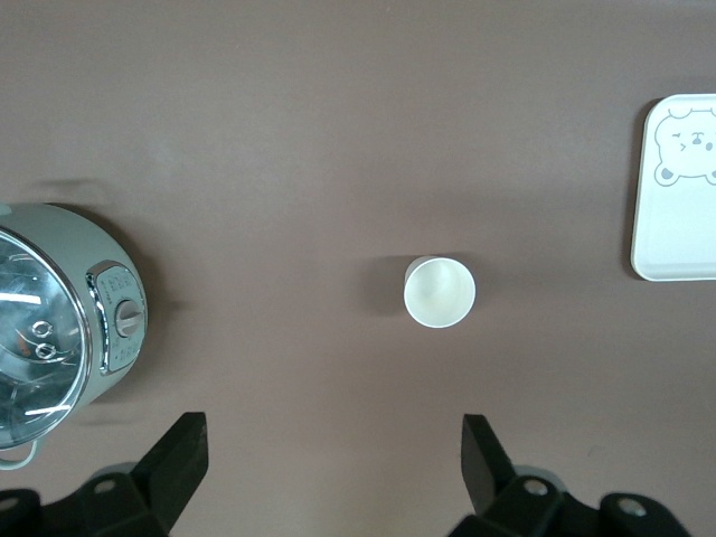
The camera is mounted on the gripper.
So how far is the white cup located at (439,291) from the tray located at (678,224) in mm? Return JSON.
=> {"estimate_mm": 308}
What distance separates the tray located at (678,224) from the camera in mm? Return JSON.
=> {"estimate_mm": 533}
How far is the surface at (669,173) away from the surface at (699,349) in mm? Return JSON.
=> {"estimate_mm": 239}
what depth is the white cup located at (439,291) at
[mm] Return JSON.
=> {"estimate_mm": 547}
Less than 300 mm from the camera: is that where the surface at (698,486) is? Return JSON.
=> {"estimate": false}
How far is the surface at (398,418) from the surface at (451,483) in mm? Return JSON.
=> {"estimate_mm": 126}
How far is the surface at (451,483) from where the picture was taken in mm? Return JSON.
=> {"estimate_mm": 605}
